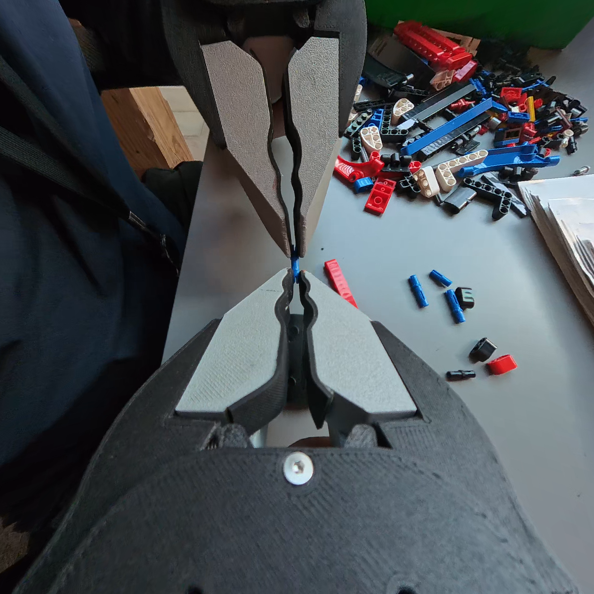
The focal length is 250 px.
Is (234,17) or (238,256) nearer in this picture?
(234,17)

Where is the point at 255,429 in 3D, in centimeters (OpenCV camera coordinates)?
(-1.2, 3.8, 7.1)

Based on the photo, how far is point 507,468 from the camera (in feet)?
0.478

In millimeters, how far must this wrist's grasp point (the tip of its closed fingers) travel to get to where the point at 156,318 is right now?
158

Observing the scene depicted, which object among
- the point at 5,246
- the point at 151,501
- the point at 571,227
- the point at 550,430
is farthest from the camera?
the point at 571,227

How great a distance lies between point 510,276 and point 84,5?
1.346 feet

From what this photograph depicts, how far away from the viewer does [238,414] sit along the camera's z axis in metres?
0.064

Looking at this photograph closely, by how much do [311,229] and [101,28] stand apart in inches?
11.28

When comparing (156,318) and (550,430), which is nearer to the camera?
(550,430)

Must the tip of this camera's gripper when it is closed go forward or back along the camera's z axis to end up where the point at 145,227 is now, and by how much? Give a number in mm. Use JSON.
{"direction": "forward", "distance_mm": 55}

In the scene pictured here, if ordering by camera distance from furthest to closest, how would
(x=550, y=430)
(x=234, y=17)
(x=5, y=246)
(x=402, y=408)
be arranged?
1. (x=550, y=430)
2. (x=5, y=246)
3. (x=234, y=17)
4. (x=402, y=408)

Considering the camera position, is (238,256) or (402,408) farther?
(238,256)

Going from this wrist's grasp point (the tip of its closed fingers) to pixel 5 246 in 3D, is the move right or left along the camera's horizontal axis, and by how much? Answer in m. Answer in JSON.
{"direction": "left", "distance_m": 0.154}

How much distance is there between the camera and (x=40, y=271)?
150 mm

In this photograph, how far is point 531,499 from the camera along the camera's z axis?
14.1 centimetres

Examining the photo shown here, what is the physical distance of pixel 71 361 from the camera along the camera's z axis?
17.2 centimetres

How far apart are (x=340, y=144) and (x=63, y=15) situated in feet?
0.626

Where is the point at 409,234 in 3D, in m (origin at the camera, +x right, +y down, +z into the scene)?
(0.090, -0.049, 0.198)

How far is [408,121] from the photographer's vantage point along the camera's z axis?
22.6cm

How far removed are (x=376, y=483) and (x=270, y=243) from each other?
0.555 ft

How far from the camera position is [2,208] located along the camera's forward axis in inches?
5.12

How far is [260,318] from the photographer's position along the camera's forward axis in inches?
3.82

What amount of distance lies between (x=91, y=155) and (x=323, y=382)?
0.200 metres

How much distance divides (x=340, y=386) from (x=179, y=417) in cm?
4.3

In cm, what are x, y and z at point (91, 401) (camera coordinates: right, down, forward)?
(-15.9, 8.1, 19.3)

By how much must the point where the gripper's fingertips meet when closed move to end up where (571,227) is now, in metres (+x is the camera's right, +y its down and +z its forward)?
(0.201, -0.037, 0.030)

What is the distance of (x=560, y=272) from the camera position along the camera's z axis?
0.188 metres
